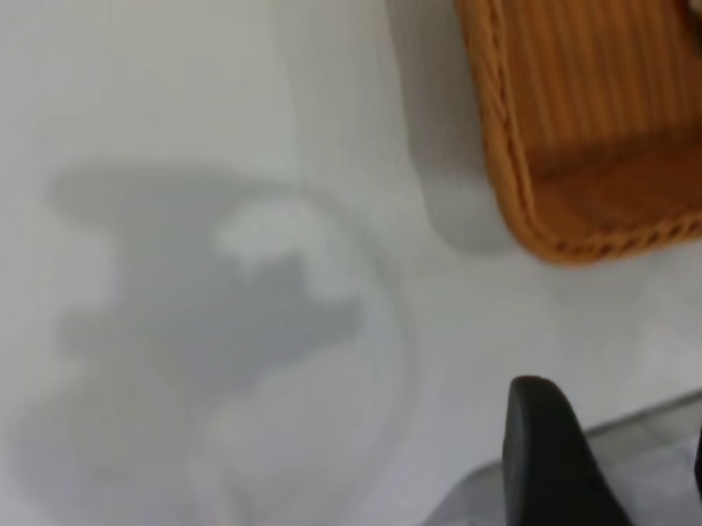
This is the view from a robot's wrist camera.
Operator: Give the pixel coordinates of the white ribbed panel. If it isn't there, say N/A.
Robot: N/A
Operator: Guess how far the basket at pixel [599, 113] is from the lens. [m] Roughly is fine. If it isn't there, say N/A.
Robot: 0.41
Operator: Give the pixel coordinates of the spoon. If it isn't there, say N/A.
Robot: N/A
